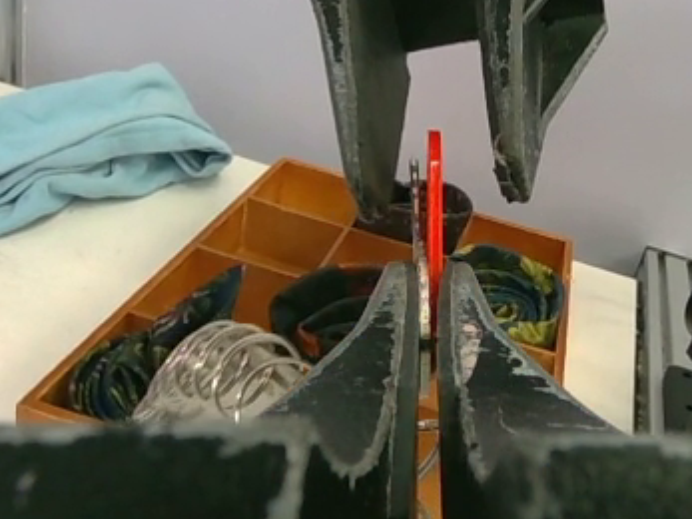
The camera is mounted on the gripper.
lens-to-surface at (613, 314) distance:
64.4cm
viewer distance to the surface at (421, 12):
20.2cm
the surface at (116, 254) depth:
60.4cm
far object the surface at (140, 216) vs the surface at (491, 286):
the surface at (140, 216)
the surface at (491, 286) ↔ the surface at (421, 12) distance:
37.3cm
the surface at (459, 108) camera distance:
74.1cm
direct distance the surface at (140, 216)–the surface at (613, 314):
39.9cm
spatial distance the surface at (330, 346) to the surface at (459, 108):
37.4cm
